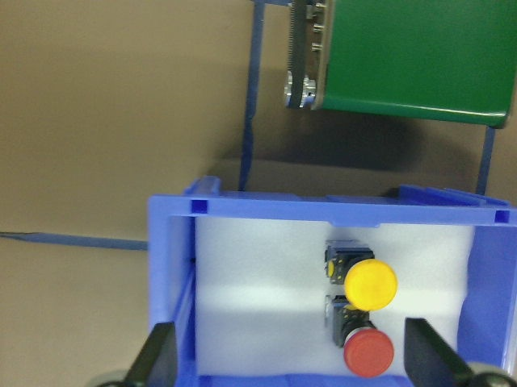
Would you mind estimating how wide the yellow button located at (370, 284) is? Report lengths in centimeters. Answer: I'd put it at 3.9 centimeters.
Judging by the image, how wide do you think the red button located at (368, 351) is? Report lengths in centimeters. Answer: Around 3.7 centimeters, I'd say.
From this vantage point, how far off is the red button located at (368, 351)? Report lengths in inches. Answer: Maybe 10.8 inches.
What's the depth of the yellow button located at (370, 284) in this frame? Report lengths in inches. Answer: Close to 10.5 inches.
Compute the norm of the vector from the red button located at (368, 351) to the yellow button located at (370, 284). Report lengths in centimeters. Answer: The distance is about 5.2 centimeters.
